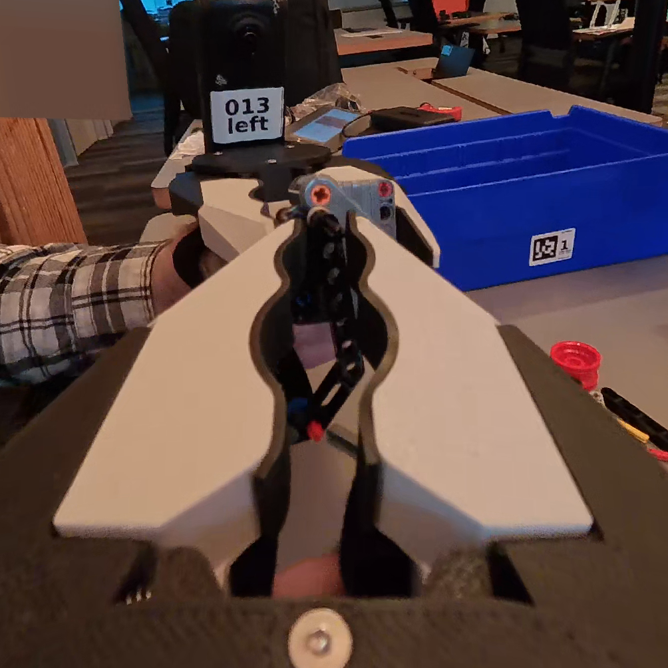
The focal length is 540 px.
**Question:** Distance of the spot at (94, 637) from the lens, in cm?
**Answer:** 5.3 cm, roughly.

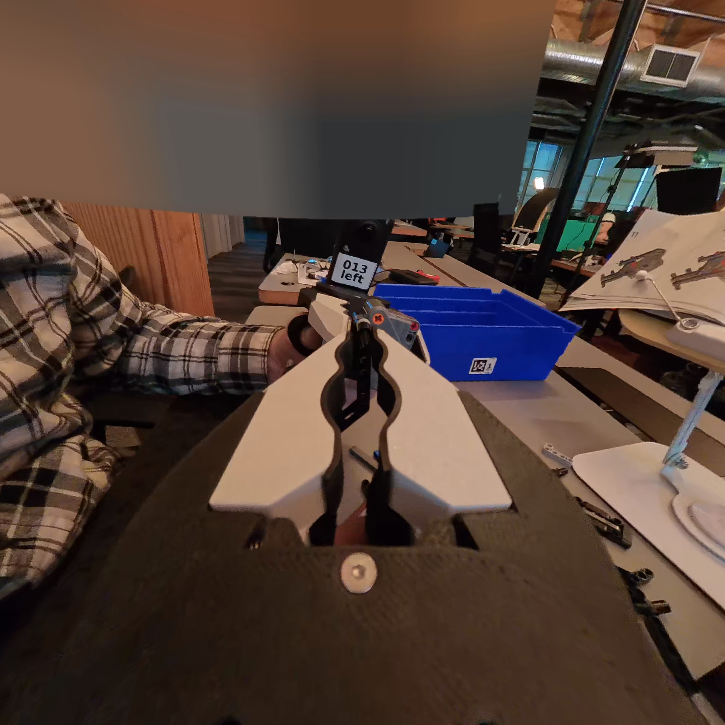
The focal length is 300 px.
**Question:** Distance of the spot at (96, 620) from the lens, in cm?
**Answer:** 4.7 cm, roughly.

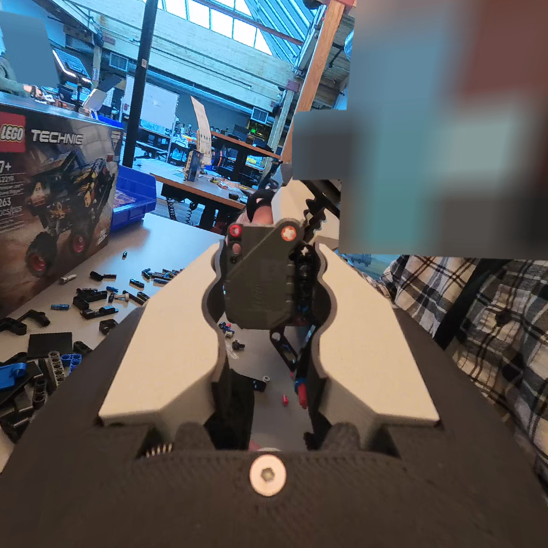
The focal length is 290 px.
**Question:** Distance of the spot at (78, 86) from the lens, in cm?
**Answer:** 244.6 cm, roughly.

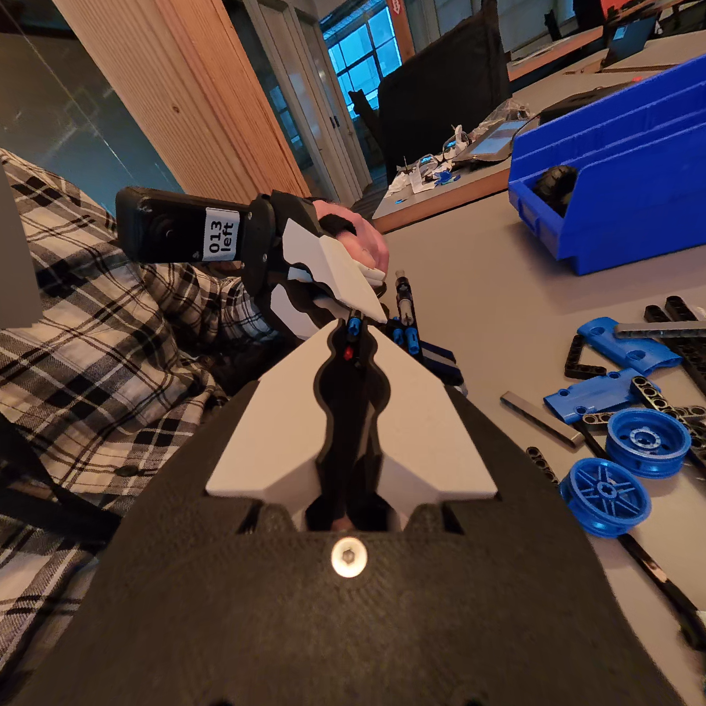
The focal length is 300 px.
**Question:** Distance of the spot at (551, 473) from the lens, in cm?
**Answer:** 16.7 cm, roughly.

